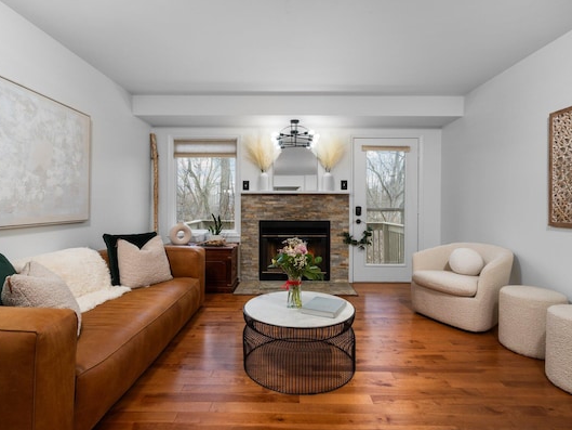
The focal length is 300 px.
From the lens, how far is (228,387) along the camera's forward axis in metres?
1.94

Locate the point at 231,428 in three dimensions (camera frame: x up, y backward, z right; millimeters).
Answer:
(-1112, -1585, -280)

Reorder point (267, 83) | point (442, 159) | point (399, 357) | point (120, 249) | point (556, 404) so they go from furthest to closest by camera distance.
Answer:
point (442, 159)
point (267, 83)
point (120, 249)
point (399, 357)
point (556, 404)

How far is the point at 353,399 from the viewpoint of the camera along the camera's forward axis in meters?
1.80

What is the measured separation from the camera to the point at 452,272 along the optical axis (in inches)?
124

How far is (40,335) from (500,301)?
3.02 meters

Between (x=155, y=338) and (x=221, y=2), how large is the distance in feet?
7.59

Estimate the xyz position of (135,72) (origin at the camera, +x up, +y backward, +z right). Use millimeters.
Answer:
(1498, -3151, -1569)

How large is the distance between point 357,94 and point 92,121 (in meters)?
2.95

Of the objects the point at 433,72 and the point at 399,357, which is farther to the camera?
the point at 433,72

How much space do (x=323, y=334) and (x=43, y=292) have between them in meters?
2.12

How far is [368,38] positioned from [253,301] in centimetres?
230

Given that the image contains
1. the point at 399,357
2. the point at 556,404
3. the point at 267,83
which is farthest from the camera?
the point at 267,83

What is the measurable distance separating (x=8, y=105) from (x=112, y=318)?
162 cm

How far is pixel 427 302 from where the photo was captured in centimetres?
302

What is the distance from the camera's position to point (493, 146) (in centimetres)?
317

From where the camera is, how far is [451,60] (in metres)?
2.75

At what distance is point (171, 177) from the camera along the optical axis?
14.5ft

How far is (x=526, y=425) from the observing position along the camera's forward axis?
158 cm

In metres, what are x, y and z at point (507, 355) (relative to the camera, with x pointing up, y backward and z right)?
(-1.11, -2.32, 1.76)

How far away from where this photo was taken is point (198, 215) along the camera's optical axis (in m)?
4.48

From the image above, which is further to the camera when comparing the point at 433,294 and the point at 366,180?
the point at 366,180
